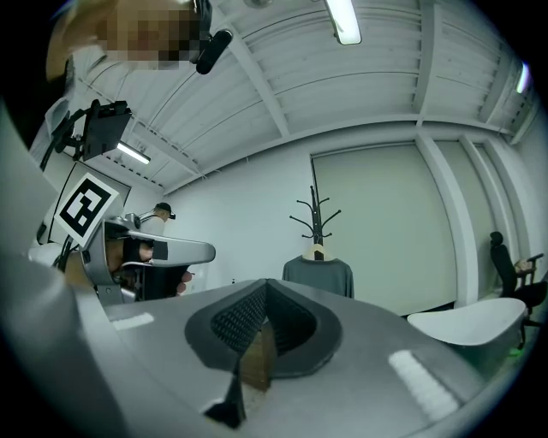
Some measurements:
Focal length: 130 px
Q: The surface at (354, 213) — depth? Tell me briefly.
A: The surface at (354, 213) sits about 1.29 m away.
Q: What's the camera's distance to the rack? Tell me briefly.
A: Depth: 1.00 m.
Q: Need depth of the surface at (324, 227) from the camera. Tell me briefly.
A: Close to 1.38 m.
